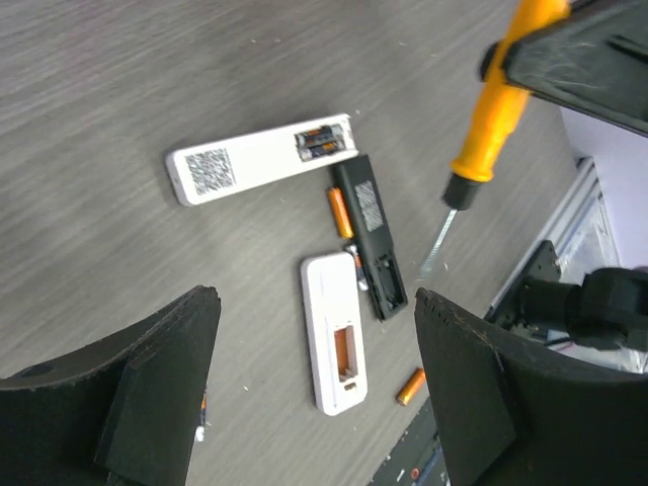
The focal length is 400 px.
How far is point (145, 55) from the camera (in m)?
0.248
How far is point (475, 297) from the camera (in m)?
0.471
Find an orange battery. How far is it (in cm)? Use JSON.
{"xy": [340, 215], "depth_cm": 33.5}
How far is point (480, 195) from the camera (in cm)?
47.0
